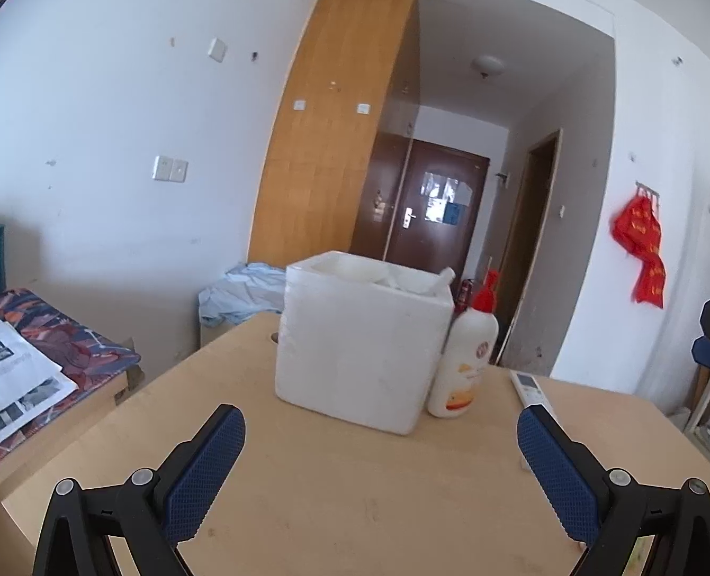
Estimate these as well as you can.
the spot at 391,165 depth (from camera):
8.6 feet
camera range to the spot at 622,326:
4.6 feet
camera depth of the spot at 283,551:
0.6 feet
the spot at 428,254 camera distance:
13.5 feet
the spot at 193,202 vs the spot at 267,396 nearer camera:
the spot at 267,396
